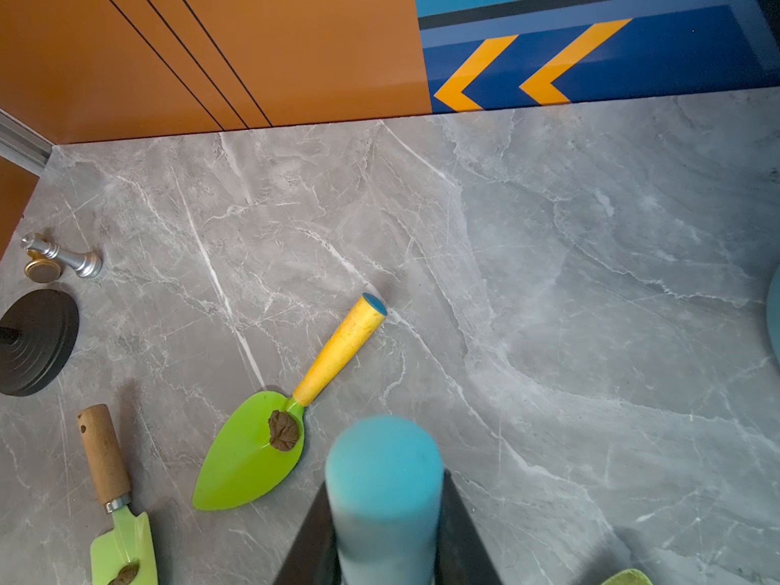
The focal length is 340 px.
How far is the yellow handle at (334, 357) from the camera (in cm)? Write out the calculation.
Real size: about 10.3 cm
Edge pixels: (299, 403), (378, 300)
Size in pixels = sqrt((378 - 299)^2 + (403 - 300)^2) = 130 px
Distance from the camera = focal length * real size / size in pixels = 340 * 10.3 / 130 = 26.9 cm
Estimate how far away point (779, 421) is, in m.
0.214
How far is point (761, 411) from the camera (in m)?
0.217
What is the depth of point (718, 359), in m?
0.231
